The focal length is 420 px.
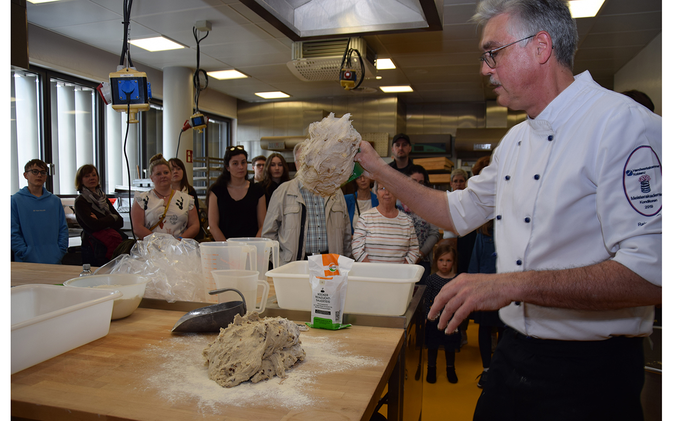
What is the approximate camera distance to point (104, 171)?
5.36 metres

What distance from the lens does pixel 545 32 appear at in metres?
1.13

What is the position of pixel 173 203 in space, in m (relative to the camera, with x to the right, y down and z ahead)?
(-1.18, -0.05, 3.05)

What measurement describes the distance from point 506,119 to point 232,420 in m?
7.55

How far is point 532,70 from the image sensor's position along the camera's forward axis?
116 centimetres

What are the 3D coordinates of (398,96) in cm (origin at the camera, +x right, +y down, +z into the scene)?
(107, -196, 721)

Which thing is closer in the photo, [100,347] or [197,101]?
[100,347]

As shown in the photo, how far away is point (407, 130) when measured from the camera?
8.00 m

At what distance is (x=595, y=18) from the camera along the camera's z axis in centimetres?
382

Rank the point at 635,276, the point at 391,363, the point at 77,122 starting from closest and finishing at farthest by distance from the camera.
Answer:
1. the point at 635,276
2. the point at 391,363
3. the point at 77,122

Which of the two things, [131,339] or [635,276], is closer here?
[635,276]

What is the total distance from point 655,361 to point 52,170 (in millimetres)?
5457

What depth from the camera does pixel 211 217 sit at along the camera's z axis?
10.6ft

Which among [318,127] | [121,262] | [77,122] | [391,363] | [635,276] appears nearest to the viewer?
[635,276]

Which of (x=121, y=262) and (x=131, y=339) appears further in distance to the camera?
(x=121, y=262)

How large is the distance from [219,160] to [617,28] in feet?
16.8

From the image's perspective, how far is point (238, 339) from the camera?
996 mm

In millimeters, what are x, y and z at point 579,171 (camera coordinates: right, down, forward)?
(605, -96, 1048)

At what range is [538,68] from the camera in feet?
3.79

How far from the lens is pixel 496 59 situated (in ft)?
3.96

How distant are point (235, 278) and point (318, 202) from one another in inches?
61.7

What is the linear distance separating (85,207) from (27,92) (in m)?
2.10

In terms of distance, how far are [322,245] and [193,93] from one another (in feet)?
13.2
